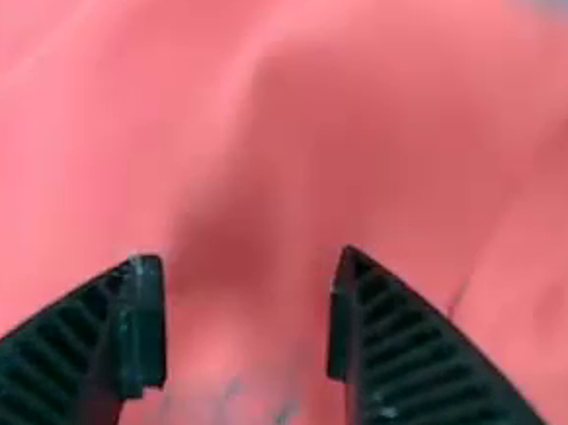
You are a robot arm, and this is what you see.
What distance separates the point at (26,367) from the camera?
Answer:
Close to 10.4 cm.
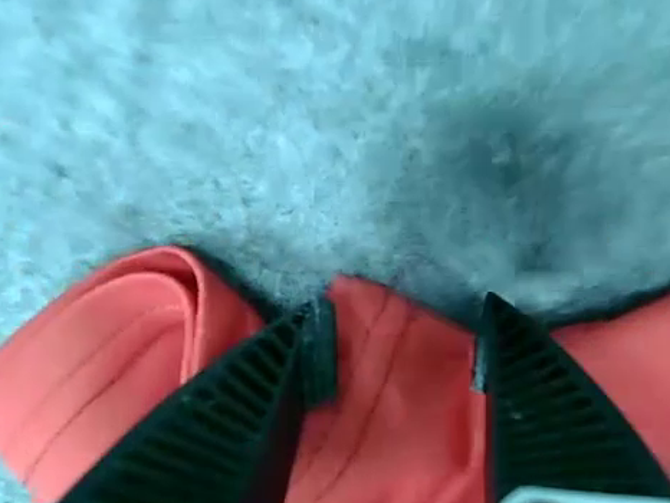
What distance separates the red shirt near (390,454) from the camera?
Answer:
Close to 14.0 cm.
